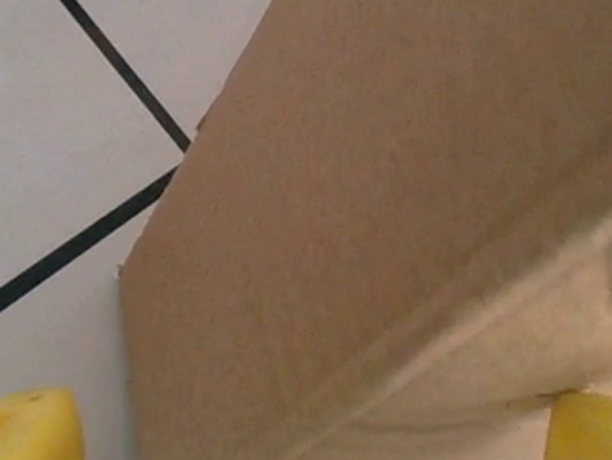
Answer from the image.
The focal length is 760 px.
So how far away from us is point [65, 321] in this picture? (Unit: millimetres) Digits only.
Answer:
153
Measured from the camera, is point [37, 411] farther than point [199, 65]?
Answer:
No.
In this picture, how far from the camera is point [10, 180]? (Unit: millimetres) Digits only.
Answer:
157
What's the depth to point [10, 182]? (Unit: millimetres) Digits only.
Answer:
157
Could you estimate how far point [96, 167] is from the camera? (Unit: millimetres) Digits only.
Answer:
168
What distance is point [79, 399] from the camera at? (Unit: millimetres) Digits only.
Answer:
149
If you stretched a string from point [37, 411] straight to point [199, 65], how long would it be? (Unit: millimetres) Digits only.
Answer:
125
